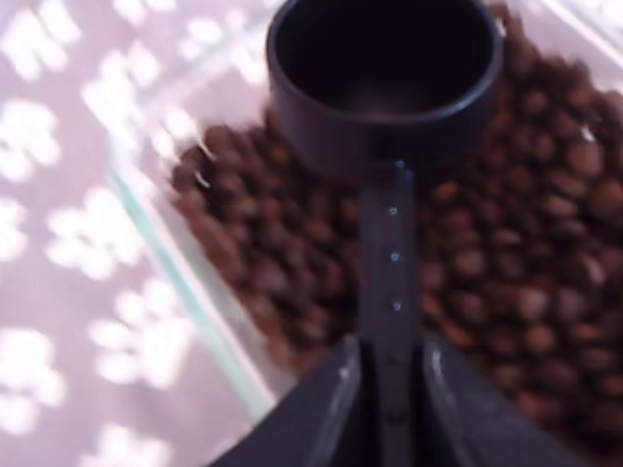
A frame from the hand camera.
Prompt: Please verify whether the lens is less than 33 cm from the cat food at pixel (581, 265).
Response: yes

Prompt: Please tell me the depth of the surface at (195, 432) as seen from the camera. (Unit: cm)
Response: 23.1 cm

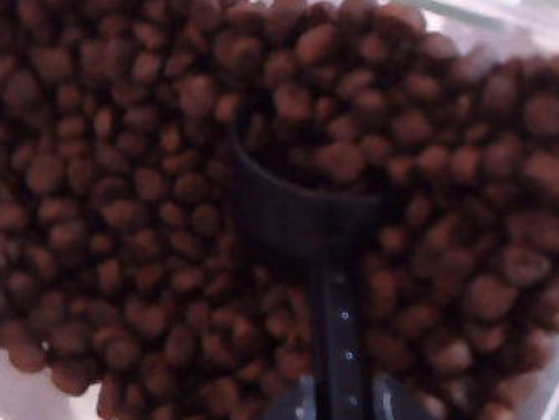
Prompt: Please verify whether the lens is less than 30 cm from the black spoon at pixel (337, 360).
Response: yes

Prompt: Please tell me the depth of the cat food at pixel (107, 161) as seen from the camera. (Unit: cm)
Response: 18.6 cm

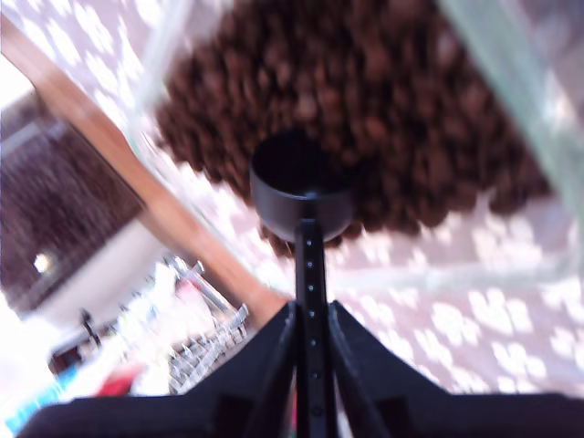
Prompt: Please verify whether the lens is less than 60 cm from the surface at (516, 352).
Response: yes

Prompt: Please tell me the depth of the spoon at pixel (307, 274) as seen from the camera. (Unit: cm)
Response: 12.8 cm

